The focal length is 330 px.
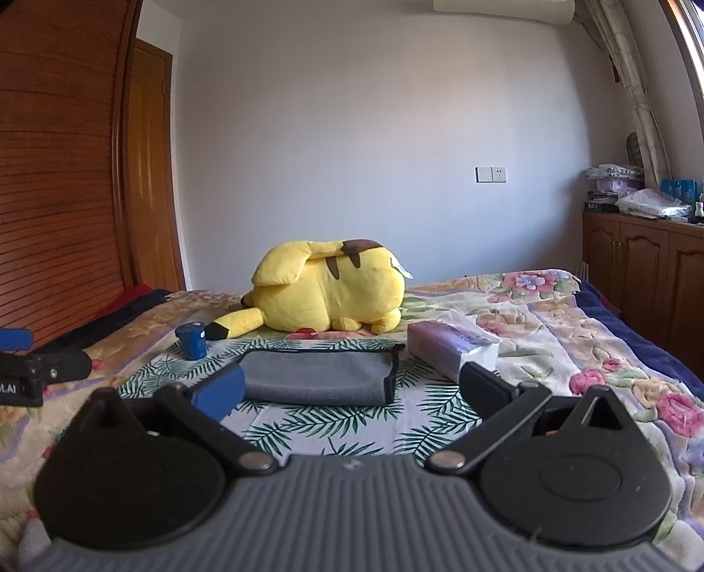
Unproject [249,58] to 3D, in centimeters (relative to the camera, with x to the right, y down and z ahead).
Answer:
(-64.6, -142.1, 156.0)

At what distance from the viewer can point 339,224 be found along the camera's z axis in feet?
5.740

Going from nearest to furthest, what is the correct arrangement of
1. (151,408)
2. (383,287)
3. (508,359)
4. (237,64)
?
(151,408) < (508,359) < (383,287) < (237,64)

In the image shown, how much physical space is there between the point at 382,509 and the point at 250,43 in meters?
2.262

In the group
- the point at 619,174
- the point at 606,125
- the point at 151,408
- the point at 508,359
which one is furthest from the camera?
the point at 606,125

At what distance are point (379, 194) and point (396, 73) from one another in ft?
2.321

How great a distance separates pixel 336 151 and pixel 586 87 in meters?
1.593

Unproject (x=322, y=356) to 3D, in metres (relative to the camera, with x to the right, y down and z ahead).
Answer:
(-0.057, 0.122, 0.584)

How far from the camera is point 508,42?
1.316 meters

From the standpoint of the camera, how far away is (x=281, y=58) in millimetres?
1543

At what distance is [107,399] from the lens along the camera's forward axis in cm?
7.0

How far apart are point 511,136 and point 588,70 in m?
0.807

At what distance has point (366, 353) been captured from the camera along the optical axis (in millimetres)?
585

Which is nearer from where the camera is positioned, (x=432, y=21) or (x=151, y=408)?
(x=151, y=408)

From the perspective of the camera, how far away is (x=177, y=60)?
1601 millimetres

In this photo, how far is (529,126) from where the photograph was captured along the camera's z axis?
1438 millimetres

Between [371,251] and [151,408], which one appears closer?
[151,408]

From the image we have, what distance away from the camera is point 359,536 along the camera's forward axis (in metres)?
0.038

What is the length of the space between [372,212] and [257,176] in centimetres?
70.1

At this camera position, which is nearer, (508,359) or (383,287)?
(508,359)

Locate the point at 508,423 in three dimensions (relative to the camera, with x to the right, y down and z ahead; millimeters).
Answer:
(37, 32, 68)

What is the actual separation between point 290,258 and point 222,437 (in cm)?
71.6

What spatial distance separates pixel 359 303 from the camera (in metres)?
0.753
